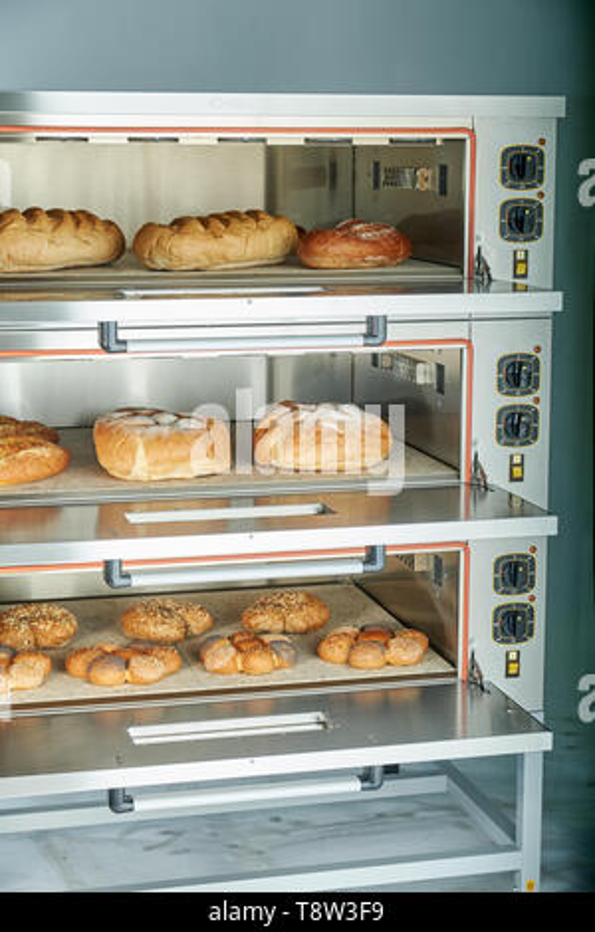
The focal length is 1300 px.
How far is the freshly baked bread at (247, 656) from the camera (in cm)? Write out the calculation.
Opposite edges: (200, 652), (295, 653)
Actual size ≈ 18.2 cm
Size in the image = √((295 − 200)² + (653 − 652)²) = 95 px
Depth = focal length × actual size / size in the image = 1300 × 18.2 / 95 = 249.1 cm
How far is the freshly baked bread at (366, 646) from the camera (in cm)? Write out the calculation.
Opposite edges: (317, 648), (428, 648)
Actual size ≈ 21.9 cm
Size in the image = 428 − 317 = 111 px
Depth = focal length × actual size / size in the image = 1300 × 21.9 / 111 = 256.5 cm
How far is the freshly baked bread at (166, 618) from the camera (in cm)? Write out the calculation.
Opposite edges: (120, 621), (213, 621)
Actual size ≈ 18.7 cm
Size in the image = 213 − 120 = 93 px
Depth = focal length × actual size / size in the image = 1300 × 18.7 / 93 = 261.4 cm
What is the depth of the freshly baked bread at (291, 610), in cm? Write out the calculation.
Opposite edges: (241, 613), (330, 613)
Actual size ≈ 18.2 cm
Size in the image = 330 − 241 = 89 px
Depth = focal length × actual size / size in the image = 1300 × 18.2 / 89 = 265.8 cm
